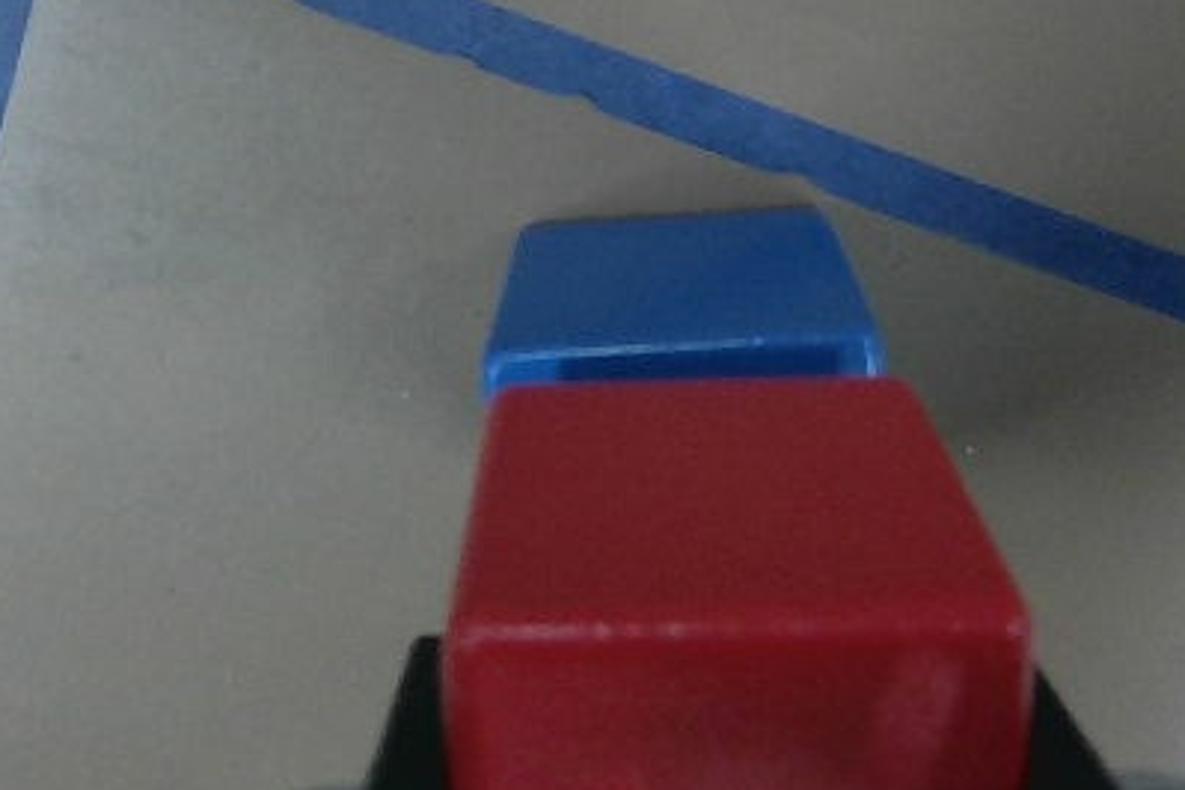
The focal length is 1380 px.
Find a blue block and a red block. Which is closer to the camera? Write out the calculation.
Blue block: at (705, 295), depth ≈ 18.3 cm
Red block: at (738, 669), depth ≈ 11.9 cm
Compare the depths: 11.9 < 18.3
Closer to the camera: red block
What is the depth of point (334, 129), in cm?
21.0
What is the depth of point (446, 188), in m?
0.213
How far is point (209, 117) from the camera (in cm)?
21.0
